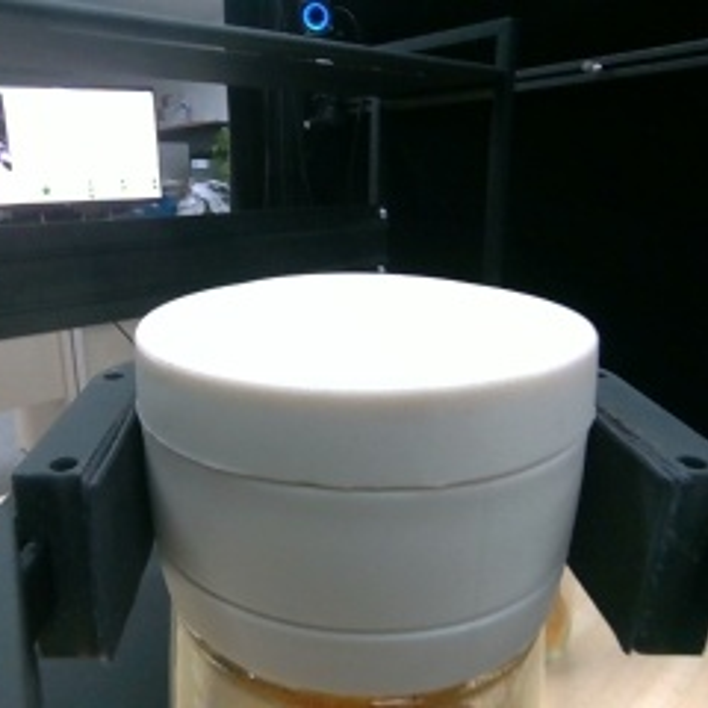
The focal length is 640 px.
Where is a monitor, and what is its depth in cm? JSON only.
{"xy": [57, 146], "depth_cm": 179.6}
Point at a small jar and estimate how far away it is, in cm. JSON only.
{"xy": [364, 405], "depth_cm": 6.3}
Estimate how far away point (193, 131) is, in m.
4.86
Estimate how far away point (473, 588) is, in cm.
7.0
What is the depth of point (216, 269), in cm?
39.9
